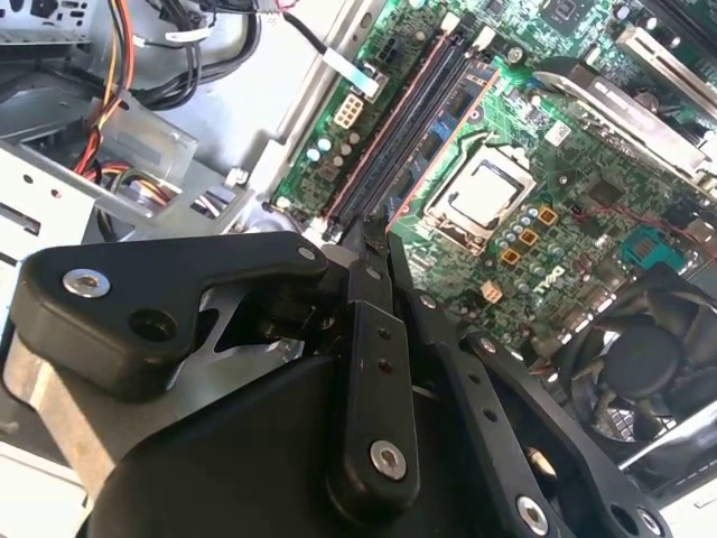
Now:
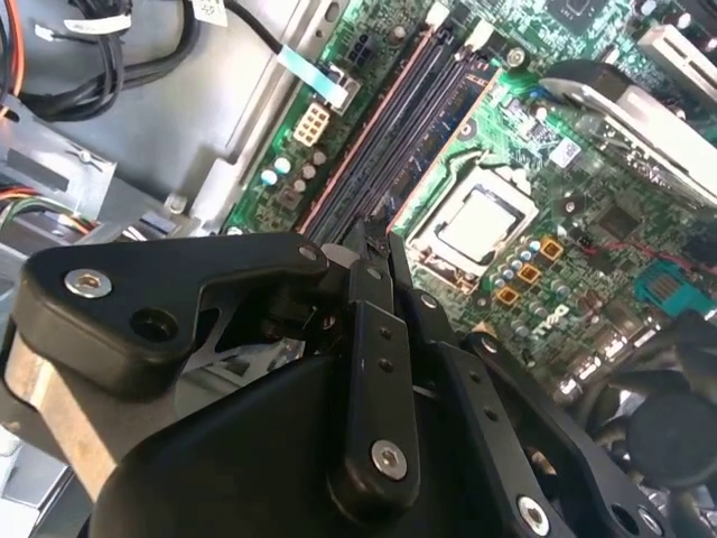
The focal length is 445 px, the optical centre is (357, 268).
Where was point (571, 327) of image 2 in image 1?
[567, 287]
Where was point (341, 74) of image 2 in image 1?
[373, 70]
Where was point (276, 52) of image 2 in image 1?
[321, 52]
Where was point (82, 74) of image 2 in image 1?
[169, 73]
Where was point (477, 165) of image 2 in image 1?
[484, 144]
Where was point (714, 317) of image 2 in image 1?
[686, 273]
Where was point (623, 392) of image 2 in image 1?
[606, 335]
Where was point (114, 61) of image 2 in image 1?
[195, 62]
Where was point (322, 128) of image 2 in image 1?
[357, 114]
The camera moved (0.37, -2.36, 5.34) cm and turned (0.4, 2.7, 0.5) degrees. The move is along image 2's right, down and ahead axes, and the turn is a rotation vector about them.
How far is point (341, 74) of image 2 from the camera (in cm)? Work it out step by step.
Same point in image 1: (373, 70)
Lens distortion: small
Without the rotation = (373, 70) rotated by (-0.4, -2.7, -0.5) degrees = (350, 74)
Shift in x = 350 − 341 = 9 px, too small to triangulate
Estimated depth ≈ 20.8 cm
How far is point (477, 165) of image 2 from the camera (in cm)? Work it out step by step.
Same point in image 1: (484, 144)
Lens distortion: small
Without the rotation = (484, 144) rotated by (-0.4, -2.7, -0.5) degrees = (460, 148)
Shift in x = 460 − 477 = -17 px
Pixels from centre = 460 − 357 = 103 px
Depth = (focal length × move right − pixels from centre × move ahead) / shift = (445 × 0.37 − 103 × 5.34) / (-17) = (164.65 − 550.02) / (-17) = -385.37 / (-17) = 22.7 cm
